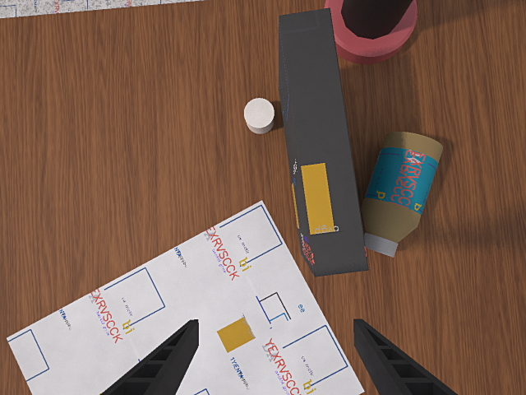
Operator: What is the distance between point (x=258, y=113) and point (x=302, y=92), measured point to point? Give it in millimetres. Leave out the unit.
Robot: 114
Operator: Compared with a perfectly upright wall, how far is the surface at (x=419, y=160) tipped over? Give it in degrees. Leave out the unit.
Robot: 85
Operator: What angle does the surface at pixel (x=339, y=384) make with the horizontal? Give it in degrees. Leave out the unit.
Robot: 0
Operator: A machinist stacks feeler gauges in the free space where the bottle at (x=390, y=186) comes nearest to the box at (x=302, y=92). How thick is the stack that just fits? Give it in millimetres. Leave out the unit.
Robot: 21
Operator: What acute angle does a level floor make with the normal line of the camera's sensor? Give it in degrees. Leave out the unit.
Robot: 86
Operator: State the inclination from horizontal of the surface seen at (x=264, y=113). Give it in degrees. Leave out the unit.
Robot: 0
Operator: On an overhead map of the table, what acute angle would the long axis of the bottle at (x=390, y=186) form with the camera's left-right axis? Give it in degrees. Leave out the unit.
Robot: 71
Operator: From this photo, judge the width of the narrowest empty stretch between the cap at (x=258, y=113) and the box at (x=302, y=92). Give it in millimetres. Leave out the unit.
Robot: 8
